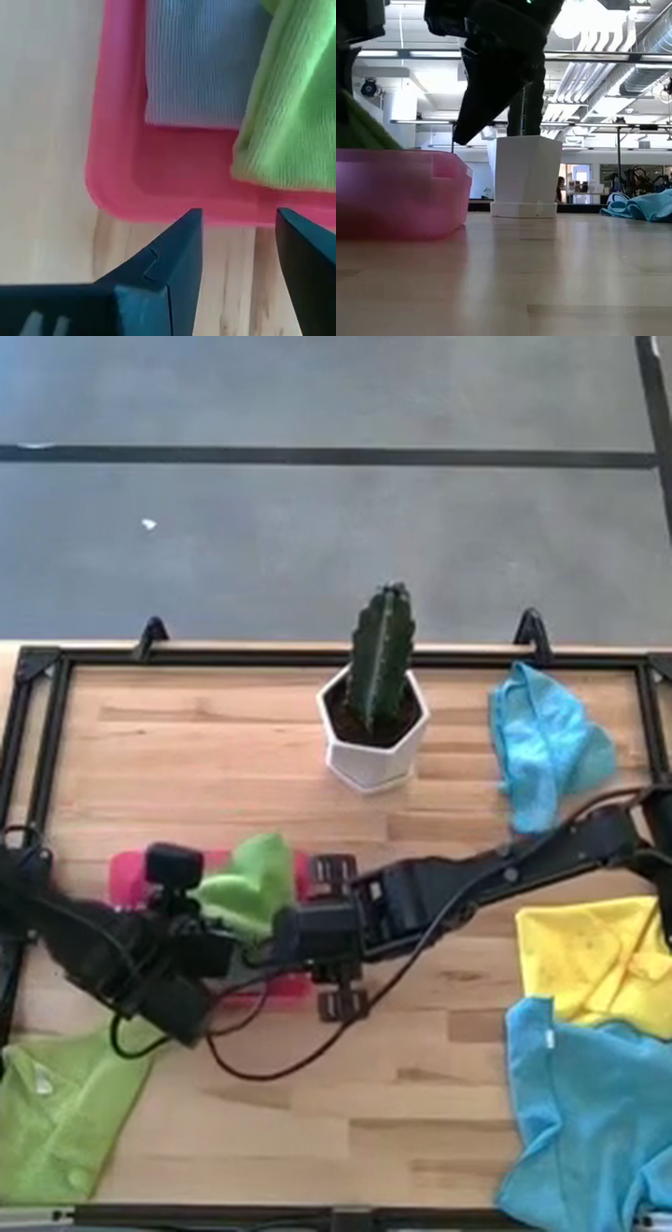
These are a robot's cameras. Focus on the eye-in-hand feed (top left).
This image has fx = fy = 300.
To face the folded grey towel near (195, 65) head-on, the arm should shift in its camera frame up.
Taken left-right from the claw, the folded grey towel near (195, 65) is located 0.021 m left.
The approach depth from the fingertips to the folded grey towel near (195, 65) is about 0.098 m.
